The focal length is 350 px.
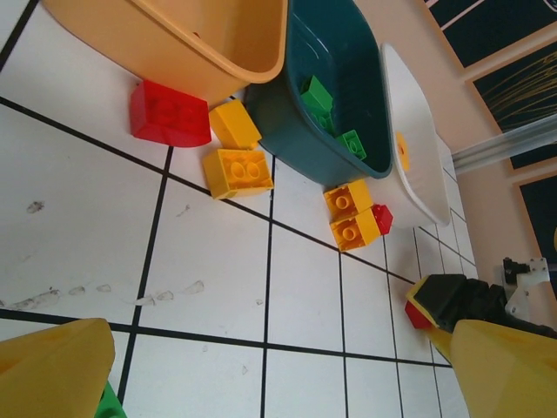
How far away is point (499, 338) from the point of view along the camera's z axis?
77 mm

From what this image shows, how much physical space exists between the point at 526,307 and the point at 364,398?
198 mm

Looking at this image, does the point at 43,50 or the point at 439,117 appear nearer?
the point at 43,50

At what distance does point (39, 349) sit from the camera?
0.072 metres

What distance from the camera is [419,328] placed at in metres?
0.436

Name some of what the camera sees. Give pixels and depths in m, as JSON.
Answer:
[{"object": "loose red lego", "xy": [170, 113], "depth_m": 0.220}]

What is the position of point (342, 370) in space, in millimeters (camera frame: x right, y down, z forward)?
(58, 142, 305)

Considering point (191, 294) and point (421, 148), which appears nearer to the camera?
point (191, 294)

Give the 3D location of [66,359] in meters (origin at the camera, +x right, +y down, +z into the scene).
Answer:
(-0.046, 0.033, 0.075)

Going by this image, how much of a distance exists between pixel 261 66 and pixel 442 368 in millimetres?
441

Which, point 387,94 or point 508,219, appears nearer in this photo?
point 387,94

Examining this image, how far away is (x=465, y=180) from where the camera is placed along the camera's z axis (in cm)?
84.9

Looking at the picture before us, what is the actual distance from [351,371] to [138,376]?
202mm

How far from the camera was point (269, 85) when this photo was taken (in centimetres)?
27.0

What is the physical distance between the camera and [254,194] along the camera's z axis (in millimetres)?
279

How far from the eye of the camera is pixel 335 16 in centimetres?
42.7

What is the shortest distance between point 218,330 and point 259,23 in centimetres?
24.4

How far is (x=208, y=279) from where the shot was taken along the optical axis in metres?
0.232
